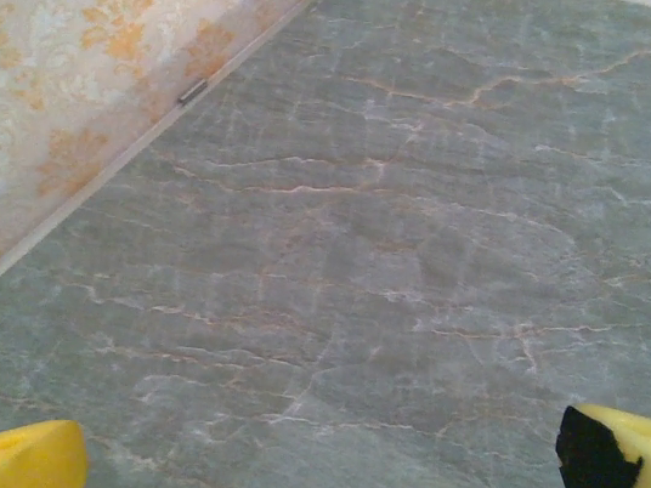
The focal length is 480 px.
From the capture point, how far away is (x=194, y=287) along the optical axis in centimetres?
21.9

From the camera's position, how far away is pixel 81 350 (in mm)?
201

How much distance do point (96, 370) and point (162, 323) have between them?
3.2 centimetres

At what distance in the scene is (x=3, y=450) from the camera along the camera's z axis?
0.08m

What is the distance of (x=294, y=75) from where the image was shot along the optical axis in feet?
1.02

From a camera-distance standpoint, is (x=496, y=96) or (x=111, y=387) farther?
(x=496, y=96)

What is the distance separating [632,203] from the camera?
244 mm

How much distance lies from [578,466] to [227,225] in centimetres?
18.5

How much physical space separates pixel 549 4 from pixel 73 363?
1.270 ft

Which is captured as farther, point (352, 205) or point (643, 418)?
point (352, 205)

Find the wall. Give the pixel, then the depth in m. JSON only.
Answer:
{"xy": [39, 97], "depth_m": 0.271}

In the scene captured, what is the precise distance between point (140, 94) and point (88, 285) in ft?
0.56

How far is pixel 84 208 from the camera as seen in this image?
248 millimetres

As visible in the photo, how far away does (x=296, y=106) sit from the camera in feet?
0.96

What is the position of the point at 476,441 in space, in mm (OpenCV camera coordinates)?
(57, 74, 177)

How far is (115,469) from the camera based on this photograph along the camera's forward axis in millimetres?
173

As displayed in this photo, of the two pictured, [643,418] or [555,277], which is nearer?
[643,418]

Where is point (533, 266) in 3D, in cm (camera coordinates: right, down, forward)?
(9.6, 1.0, 22.2)
